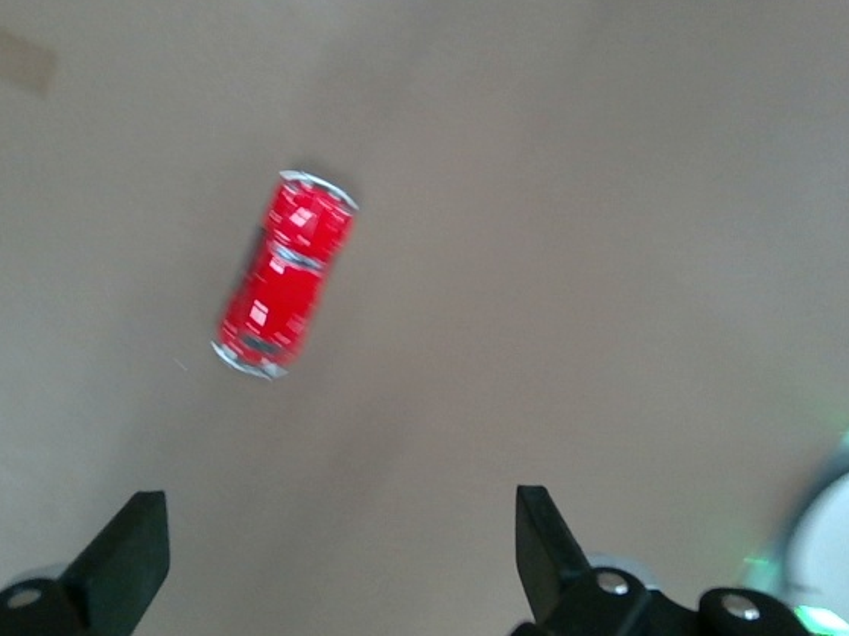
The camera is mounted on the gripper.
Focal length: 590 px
(1) Identify whether the toy at (x=283, y=276) is left or right of the gripper in the image.
Solution: Left.
(2) in my own camera frame should I move up or down so I'm pointing straight at the toy at (x=283, y=276)
Solution: Up.
(3) how much further forward from the gripper tips to the toy at (x=283, y=276)
Solution: Roughly 6.4 inches.
